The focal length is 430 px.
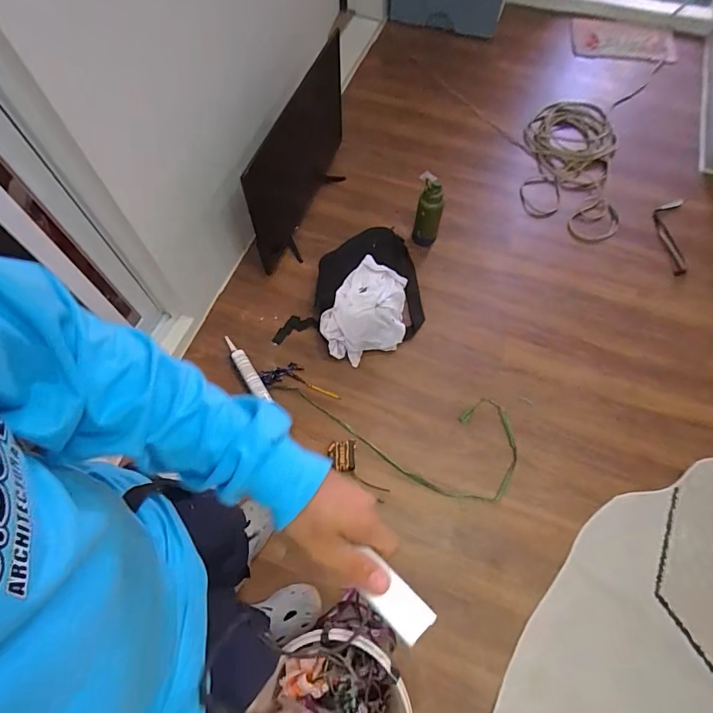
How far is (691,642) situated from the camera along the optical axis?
3.685 ft

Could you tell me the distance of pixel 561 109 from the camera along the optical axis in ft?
7.223

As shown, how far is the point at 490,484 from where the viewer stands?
1.281 meters

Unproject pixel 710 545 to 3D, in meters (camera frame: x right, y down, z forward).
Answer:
(0.976, 0.523, 1.199)

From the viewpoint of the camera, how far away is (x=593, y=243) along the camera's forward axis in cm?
175.1

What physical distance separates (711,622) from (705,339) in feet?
2.980

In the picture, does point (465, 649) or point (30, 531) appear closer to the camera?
point (30, 531)

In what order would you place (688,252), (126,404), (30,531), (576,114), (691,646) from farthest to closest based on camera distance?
(576,114), (688,252), (691,646), (126,404), (30,531)

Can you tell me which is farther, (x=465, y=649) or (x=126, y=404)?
(x=465, y=649)

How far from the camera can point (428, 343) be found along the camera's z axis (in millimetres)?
1509

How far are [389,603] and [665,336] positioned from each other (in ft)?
5.348

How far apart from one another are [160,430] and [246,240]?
1375mm

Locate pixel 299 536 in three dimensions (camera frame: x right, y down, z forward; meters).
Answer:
(-0.045, 0.142, 0.343)

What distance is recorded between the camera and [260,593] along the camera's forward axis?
115.4 centimetres

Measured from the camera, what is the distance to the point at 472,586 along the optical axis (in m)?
1.184

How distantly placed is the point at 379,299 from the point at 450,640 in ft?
3.185

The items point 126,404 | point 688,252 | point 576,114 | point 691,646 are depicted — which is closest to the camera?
point 126,404

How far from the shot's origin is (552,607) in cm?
124.5

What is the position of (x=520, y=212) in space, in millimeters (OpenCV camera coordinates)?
(702, -616, 1860)

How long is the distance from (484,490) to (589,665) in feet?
1.712

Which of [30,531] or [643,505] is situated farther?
[643,505]

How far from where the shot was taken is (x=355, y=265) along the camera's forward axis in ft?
4.612

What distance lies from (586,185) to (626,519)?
55.99 inches
